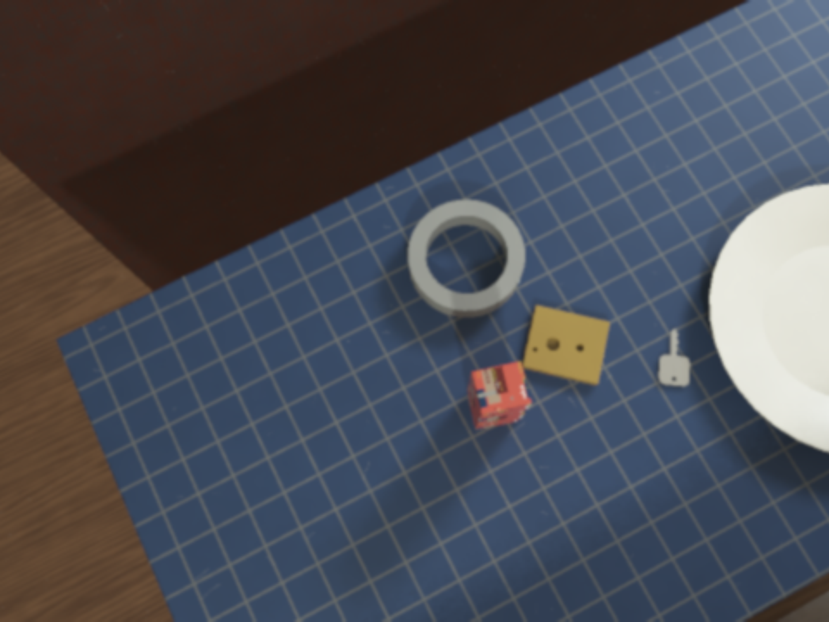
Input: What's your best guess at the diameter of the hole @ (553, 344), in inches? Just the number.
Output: 0.5
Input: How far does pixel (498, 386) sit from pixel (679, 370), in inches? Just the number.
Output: 7.8
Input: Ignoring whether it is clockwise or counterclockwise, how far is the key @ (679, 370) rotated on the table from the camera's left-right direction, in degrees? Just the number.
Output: 84
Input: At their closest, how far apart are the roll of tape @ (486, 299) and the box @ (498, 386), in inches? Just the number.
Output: 2.7
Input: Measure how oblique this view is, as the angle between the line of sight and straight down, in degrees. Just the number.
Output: 15
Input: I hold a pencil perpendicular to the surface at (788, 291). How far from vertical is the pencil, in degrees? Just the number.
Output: 0
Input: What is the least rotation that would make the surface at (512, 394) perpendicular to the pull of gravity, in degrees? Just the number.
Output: 0
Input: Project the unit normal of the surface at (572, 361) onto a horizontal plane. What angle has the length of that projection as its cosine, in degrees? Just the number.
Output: 89
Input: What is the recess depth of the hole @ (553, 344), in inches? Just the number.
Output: 0.3
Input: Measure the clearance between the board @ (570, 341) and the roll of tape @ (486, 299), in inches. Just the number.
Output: 0.9
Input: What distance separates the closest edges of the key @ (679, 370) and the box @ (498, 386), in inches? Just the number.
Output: 5.2
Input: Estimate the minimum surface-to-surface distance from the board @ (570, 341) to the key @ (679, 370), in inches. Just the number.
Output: 2.0
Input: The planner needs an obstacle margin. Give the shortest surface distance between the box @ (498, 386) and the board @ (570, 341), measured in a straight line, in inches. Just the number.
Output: 0.7
